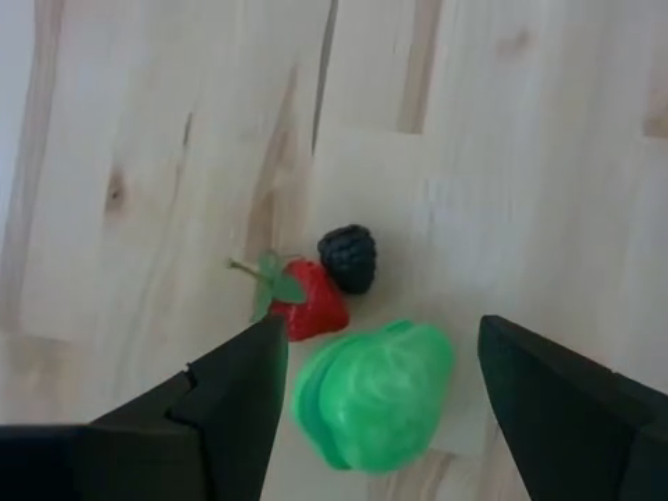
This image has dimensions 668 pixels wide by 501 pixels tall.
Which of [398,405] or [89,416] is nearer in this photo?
[398,405]

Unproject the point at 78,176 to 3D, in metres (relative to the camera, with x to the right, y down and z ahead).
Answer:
(-0.113, -0.033, 0.201)

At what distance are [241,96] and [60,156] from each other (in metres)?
0.085

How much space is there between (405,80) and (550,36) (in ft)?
0.208

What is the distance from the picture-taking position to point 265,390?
0.279 ft

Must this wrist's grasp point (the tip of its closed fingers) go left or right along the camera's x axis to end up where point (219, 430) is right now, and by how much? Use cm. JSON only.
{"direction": "left", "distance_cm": 2.9}

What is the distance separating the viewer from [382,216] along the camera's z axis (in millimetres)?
191

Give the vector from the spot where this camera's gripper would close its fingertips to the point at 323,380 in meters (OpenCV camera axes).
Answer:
(-0.016, 0.026, 0.049)

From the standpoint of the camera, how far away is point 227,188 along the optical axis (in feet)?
0.643

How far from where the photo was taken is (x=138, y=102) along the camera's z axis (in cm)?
20.0

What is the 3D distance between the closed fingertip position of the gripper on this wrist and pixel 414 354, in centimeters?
6.0

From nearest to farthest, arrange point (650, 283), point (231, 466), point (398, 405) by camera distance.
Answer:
point (231, 466), point (398, 405), point (650, 283)

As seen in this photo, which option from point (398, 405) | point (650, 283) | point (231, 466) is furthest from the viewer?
point (650, 283)

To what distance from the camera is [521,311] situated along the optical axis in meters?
0.186

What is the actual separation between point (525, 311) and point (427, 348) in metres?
0.050

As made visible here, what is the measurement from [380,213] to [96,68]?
5.56 inches

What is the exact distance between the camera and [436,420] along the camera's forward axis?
158mm

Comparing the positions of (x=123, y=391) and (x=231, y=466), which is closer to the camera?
(x=231, y=466)

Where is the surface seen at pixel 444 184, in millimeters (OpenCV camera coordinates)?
(47, -28, 190)

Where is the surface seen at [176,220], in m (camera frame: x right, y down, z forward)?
(-0.069, -0.013, 0.197)

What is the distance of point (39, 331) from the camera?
0.200 metres

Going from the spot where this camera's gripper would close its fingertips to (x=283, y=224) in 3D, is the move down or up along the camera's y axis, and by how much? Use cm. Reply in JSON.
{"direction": "up", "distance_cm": 3.1}

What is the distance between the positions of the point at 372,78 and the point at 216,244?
0.320ft

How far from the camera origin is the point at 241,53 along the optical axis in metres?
0.197

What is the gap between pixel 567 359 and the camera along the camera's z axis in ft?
0.258

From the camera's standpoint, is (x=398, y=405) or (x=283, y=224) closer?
(x=398, y=405)

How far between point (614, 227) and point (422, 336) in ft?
0.309
